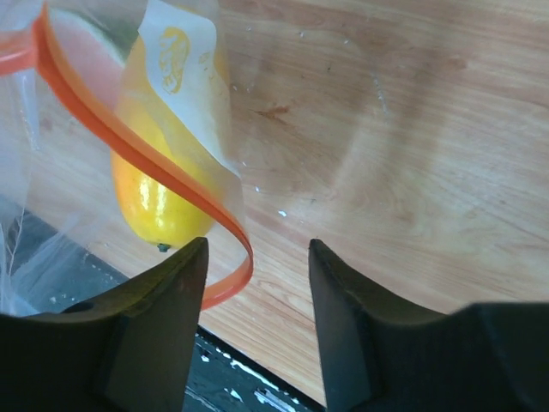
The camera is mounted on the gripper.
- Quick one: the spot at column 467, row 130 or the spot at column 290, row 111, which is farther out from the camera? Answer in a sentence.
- It would be the spot at column 290, row 111.
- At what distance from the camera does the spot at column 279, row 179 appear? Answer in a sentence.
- I'd say 23.8cm.
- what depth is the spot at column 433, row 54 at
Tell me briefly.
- About 18.1cm.
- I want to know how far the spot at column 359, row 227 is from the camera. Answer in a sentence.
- It's about 22.0cm away.
